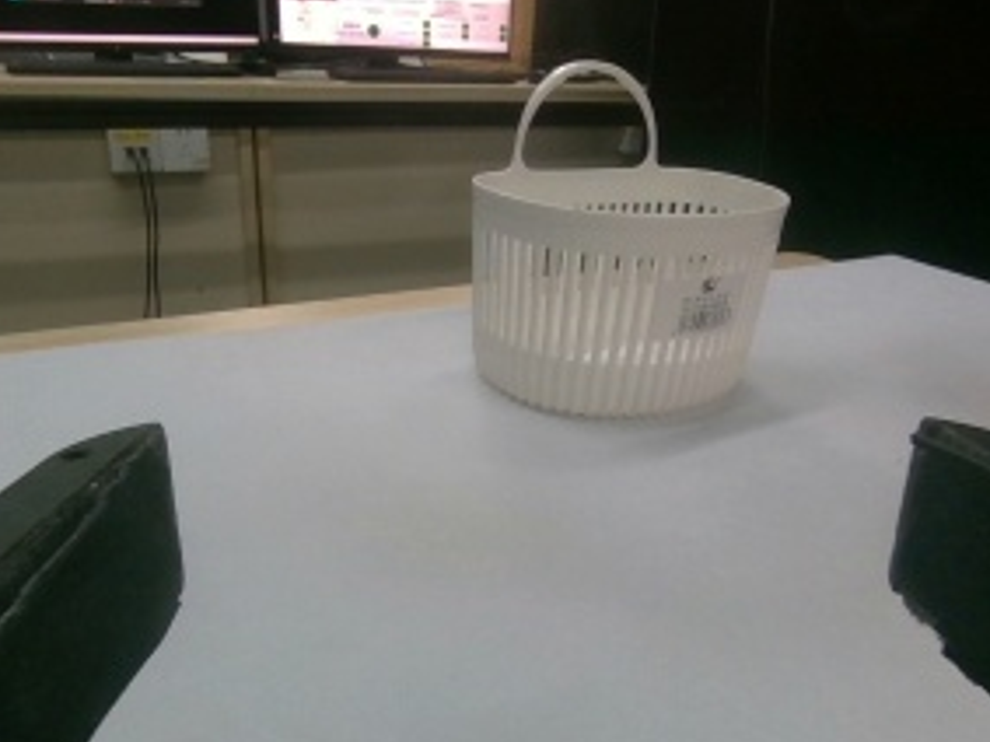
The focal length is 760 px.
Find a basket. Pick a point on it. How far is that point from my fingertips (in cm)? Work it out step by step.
Where the fingertips would meet: at (524, 452), depth ≈ 11.4 cm
Basket: at (624, 253), depth ≈ 32.4 cm
Forward = object depth − fingertip depth = 32.4 − 11.4 = 21.0 cm
Right of the fingertips ≈ 6.0 cm
Down from the fingertips ≈ -7.1 cm
Distance = √(forward² + right² + down²) = √(21.0² + 6.0² + (-7.1)²) = 23.0 cm
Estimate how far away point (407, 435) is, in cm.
34.4
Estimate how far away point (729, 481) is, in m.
0.321
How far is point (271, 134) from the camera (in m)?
1.439
